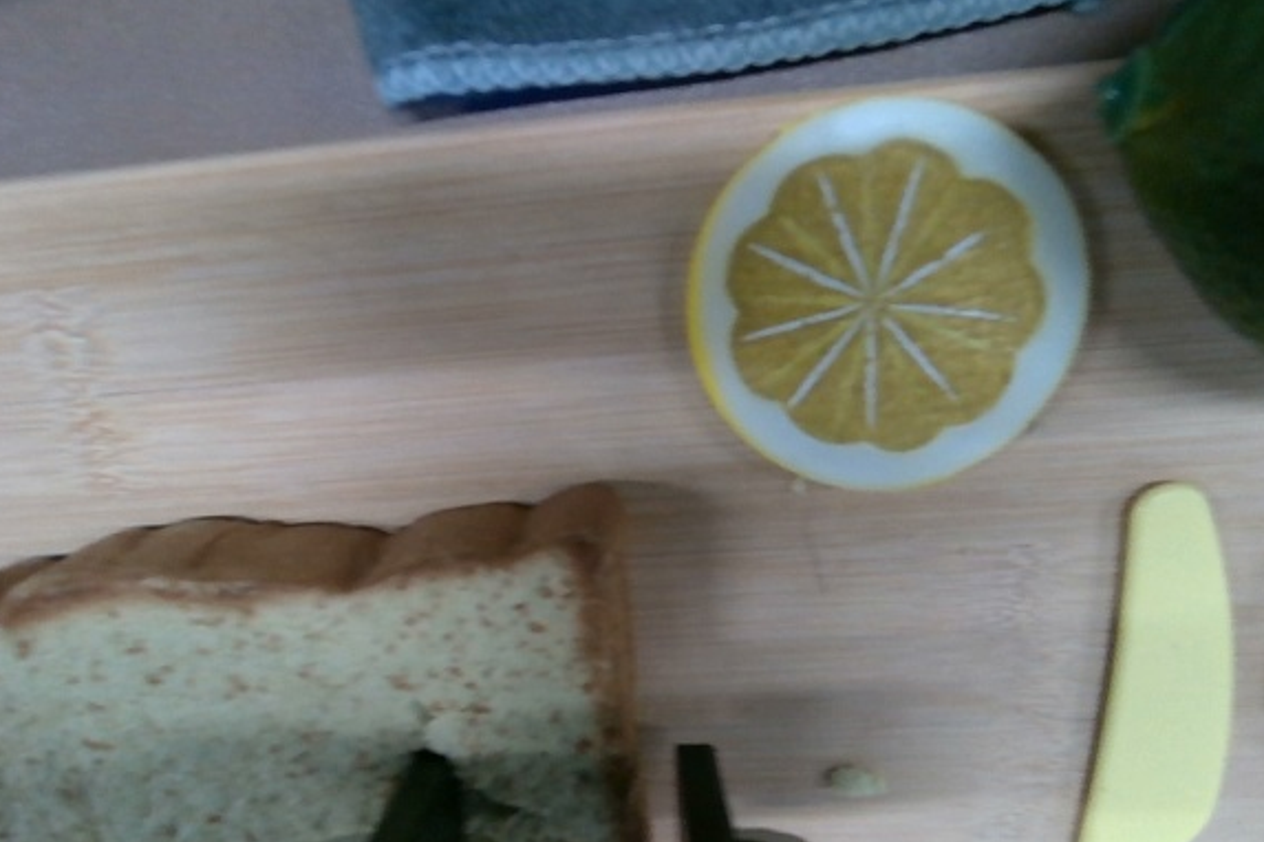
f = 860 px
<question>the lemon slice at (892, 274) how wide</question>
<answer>5.7cm</answer>
